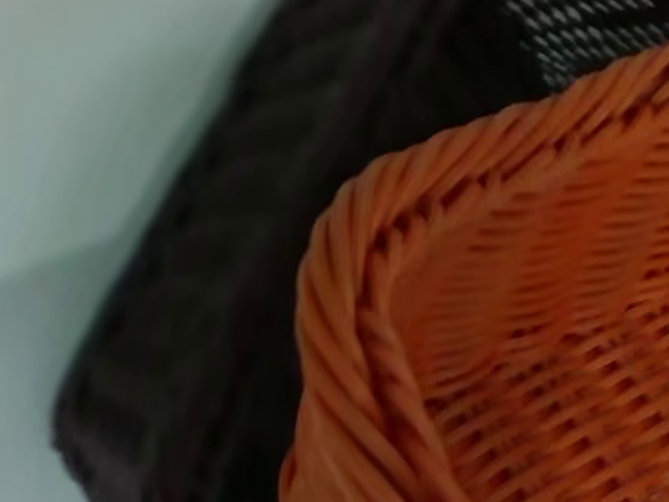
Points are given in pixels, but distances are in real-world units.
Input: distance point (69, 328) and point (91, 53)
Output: 3.3 inches.
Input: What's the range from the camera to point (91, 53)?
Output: 12.7 inches.
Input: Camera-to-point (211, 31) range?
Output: 14.0 inches.
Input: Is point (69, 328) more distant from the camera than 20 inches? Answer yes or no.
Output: No.
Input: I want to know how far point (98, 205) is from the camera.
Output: 13.1 inches.
